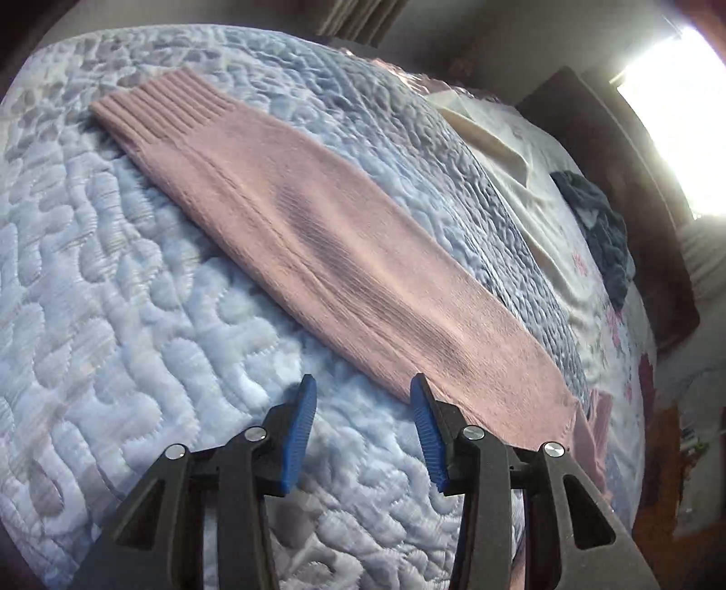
Of the two, the spot at (439, 430) and the spot at (221, 148), the farther is the spot at (221, 148).
The spot at (562, 244) and the spot at (424, 328) sit about 56.6 centimetres from each other.
The spot at (424, 328) has a depth from the camera of 17.5 centimetres.
Looking through the camera, the spot at (149, 338) is about 8.5 centimetres away.
The depth of the spot at (291, 515) is 9.0 centimetres.
